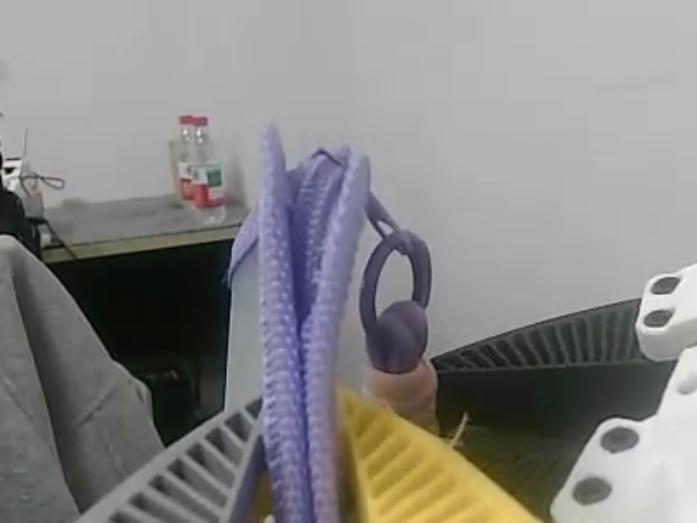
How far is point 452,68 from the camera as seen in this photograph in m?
1.219

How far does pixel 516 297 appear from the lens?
1190mm

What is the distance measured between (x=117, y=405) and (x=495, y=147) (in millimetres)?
737

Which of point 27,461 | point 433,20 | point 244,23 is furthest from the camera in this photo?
point 244,23

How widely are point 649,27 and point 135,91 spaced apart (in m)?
1.286

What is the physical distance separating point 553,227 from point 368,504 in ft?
3.342

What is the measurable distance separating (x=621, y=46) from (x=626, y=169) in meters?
0.144

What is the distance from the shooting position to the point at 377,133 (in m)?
1.449

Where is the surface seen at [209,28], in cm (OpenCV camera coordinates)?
(-32.7, -55.0, 188.8)

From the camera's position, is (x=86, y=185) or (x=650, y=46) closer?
(x=650, y=46)

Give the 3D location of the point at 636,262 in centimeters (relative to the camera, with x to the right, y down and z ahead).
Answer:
(35.0, 0.1, 95.1)

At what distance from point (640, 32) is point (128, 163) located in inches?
51.05

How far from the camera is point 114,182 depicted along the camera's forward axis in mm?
1866

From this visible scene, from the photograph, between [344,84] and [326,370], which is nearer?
[326,370]

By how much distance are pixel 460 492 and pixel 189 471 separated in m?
0.037

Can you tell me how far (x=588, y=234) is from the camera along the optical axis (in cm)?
102.1

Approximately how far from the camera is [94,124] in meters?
1.840

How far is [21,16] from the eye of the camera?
177.4 cm

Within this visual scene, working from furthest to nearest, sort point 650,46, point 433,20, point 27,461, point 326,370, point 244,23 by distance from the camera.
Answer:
point 244,23 → point 433,20 → point 650,46 → point 27,461 → point 326,370

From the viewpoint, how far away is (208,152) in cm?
185.9

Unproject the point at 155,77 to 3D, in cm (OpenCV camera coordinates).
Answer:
(-44.5, -42.6, 185.3)

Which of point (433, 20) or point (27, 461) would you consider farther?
point (433, 20)

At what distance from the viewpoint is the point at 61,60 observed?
1805 mm
